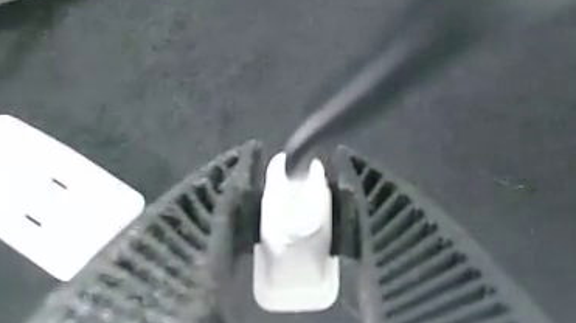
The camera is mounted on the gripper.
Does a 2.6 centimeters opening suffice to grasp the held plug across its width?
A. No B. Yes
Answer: B.
